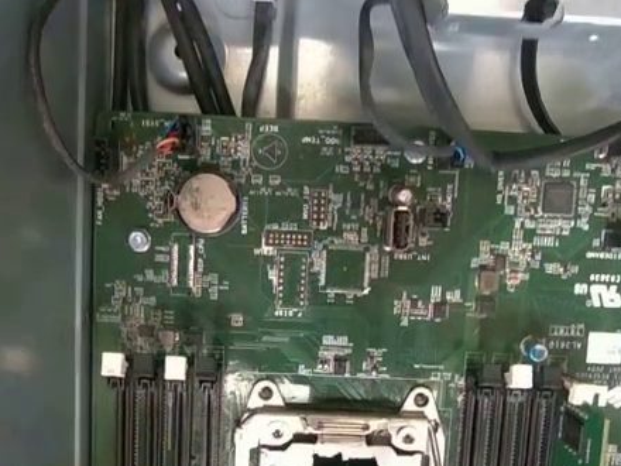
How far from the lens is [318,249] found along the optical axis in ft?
0.654

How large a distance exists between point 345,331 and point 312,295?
0.017 metres

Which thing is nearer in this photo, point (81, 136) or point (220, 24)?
point (81, 136)

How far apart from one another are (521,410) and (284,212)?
0.111 metres

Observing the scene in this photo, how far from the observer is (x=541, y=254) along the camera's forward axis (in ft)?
0.658

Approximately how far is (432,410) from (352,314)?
0.046 m

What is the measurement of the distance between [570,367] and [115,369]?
162 mm

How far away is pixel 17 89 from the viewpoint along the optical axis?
0.489 ft

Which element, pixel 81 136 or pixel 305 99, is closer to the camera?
pixel 81 136

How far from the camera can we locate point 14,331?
0.492ft

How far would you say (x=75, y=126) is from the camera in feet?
0.612

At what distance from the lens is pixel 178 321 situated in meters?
0.199

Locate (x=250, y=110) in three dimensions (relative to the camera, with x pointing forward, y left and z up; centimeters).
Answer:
(20.9, 2.2, 4.5)

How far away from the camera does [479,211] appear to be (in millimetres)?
200

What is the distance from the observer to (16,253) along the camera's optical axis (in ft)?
0.492

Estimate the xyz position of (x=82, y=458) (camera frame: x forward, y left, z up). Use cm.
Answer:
(19.6, 8.2, -8.1)

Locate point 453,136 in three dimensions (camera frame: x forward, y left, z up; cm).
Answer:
(15.7, -4.0, 2.7)

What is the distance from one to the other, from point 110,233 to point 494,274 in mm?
137

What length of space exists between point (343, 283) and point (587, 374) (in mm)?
97

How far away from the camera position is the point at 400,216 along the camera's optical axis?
187 millimetres
